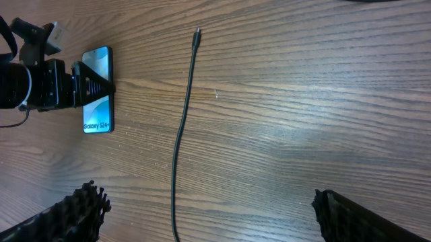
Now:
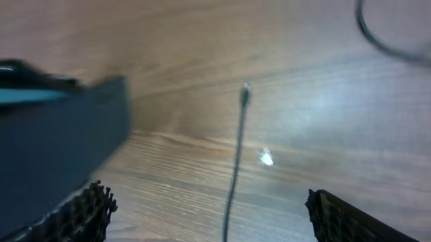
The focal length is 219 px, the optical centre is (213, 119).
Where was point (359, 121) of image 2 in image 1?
[293, 58]
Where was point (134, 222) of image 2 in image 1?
[99, 162]
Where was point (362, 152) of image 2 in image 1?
[294, 87]
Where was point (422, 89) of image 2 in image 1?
[348, 26]
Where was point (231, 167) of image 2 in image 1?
[183, 107]
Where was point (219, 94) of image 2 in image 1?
[175, 39]
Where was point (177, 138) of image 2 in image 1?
[138, 83]
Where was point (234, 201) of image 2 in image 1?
[183, 138]
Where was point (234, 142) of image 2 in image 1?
[186, 84]
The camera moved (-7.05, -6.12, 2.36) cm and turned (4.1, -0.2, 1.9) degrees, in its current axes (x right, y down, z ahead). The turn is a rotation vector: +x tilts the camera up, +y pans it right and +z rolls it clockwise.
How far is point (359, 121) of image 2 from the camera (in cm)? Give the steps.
Same point in image 1: (293, 58)
Lens distortion: small
Without the rotation = (293, 58) rotated by (-4.1, 0.2, -1.9) degrees = (291, 72)
Disparity in x = 291 − 359 = -68 px
Pixels from centre = 291 − 213 = 78 px
Depth = (focal length × move right − pixels from centre × move ahead) / disparity = (219 × (-7.05) − 78 × 2.36) / (-68) = (-1543.95 − 184.08) / (-68) = -1728.03 / (-68) = 25.4 cm
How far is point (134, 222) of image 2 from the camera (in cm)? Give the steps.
Same point in image 1: (99, 162)
Lens distortion: small
Without the rotation = (99, 162) rotated by (-4.1, 0.2, -1.9) degrees = (100, 182)
Disparity in y = 182 − 222 = -40 px
Pixels from centre = 182 − 119 = 63 px
Depth = (focal length × move down − pixels from centre × move ahead) / disparity = (219 × (-6.12) − 63 × 2.36) / (-40) = (-1340.28 − 148.68) / (-40) = -1488.96 / (-40) = 37.2 cm
